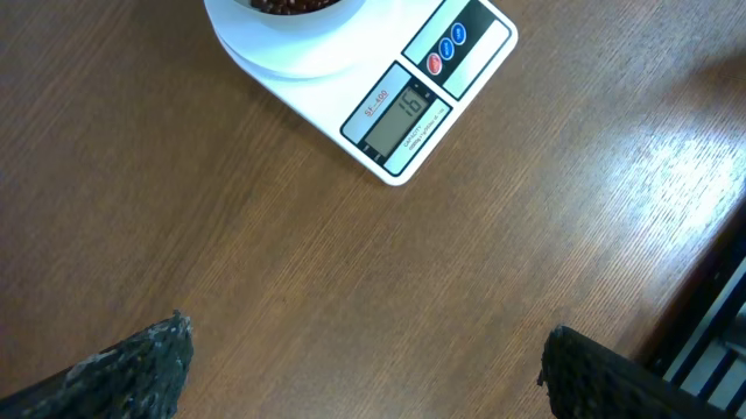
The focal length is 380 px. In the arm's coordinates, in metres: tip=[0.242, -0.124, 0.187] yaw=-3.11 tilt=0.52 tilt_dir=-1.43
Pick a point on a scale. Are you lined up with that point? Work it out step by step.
Scale: at (420, 99)
Where the gripper would land: (387, 270)
Gap right in the image ≈ 0.024 m
Gap up in the image ≈ 0.127 m
Image right, in the arm's axes = (cos(yaw), sin(yaw)) = (cos(-3.11), sin(-3.11)) = (-1.000, -0.032)
Image up, in the arm's axes = (-sin(yaw), cos(yaw)) = (0.032, -1.000)
Move = gap right × image right + gap up × image up = 0.024 × (-1.000, -0.032) + 0.127 × (0.032, -1.000) = (-0.020, -0.128) m
Goal = tip + move = (0.242, -0.124) + (-0.020, -0.128) = (0.222, -0.252) m
Distance to move = √((-0.020)² + (-0.128)²) = 0.130 m
Lined up (within 0.02 m)? 0.130 ≥ 0.02, so no
